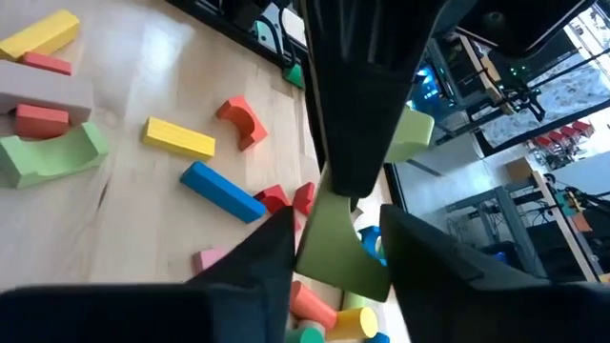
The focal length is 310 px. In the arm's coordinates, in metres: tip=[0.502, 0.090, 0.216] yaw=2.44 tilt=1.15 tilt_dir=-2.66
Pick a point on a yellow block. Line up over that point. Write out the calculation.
Yellow block: pixel (166, 136)
Going straight down, the gripper lands at: (137, 320)
Error right in the picture ≈ -0.030 m, ignoring height (the point only appears right of the landing spot because of the viewpoint)
Error up in the picture ≈ 0.162 m
Picture right, in the arm's axes = (cos(yaw), sin(yaw)) = (cos(2.44), sin(2.44)) = (-0.764, 0.645)
Picture up, in the arm's axes = (-sin(yaw), cos(yaw)) = (-0.645, -0.764)
Move = error right × picture right + error up × picture up = -0.030 × (-0.764, 0.645) + 0.162 × (-0.645, -0.764) = (-0.082, -0.143) m
Goal = tip + move = (0.502, 0.090) + (-0.082, -0.143) = (0.420, -0.053) m
Distance to move = √((-0.082)² + (-0.143)²) = 0.165 m
Already lined up (within 0.02 m)? 0.165 ≥ 0.02, so no
